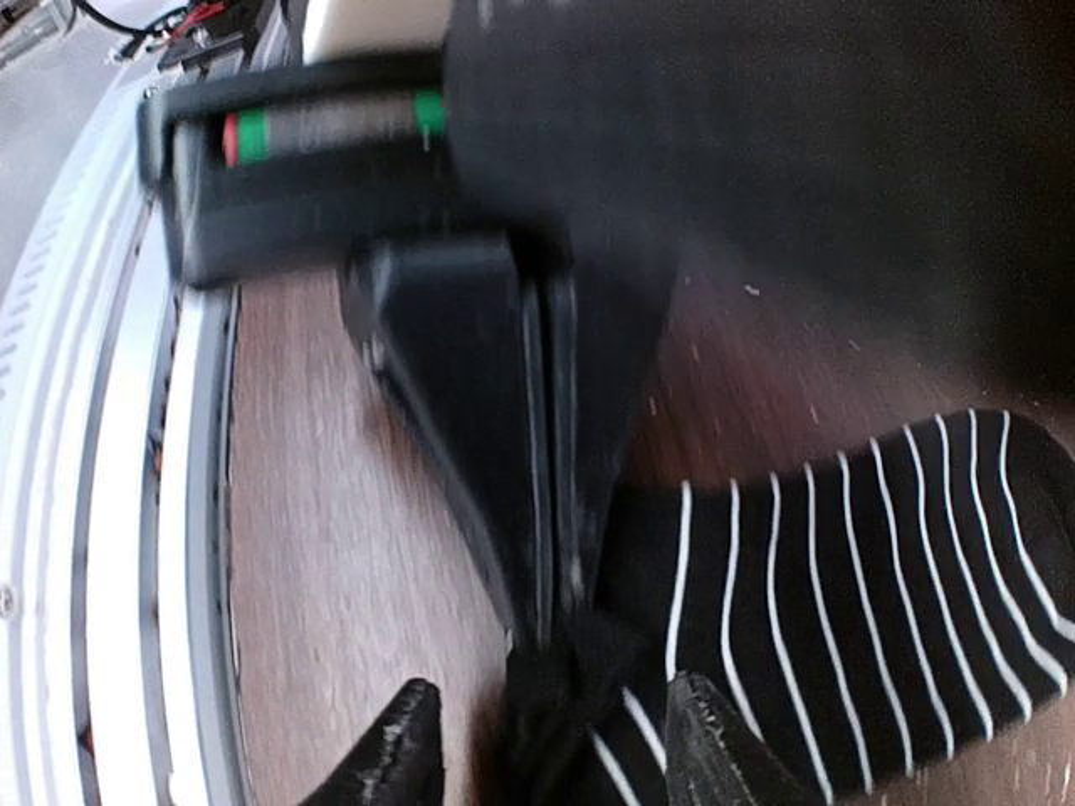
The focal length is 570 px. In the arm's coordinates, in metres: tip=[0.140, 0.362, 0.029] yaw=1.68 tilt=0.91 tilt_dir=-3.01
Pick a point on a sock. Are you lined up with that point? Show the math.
Sock: at (870, 600)
Where the gripper would land if it went straight down: (554, 704)
Gap right in the picture ≈ 0.073 m
Gap up in the picture ≈ 0.015 m
Picture right, in the arm's axes = (cos(yaw), sin(yaw)) = (cos(1.68), sin(1.68)) = (-0.109, 0.994)
Picture up, in the arm's axes = (-sin(yaw), cos(yaw)) = (-0.994, -0.109)
Move = gap right · picture right + gap up · picture up = 0.073 · (-0.109, 0.994) + 0.015 · (-0.994, -0.109) = (-0.023, 0.071) m
Target = tip + move = (0.140, 0.362) + (-0.023, 0.071) = (0.117, 0.433) m
Length of the move = √((-0.023)² + 0.071²) = 0.075 m
Lined up (within 0.02 m)? 0.075 ≥ 0.02, so no
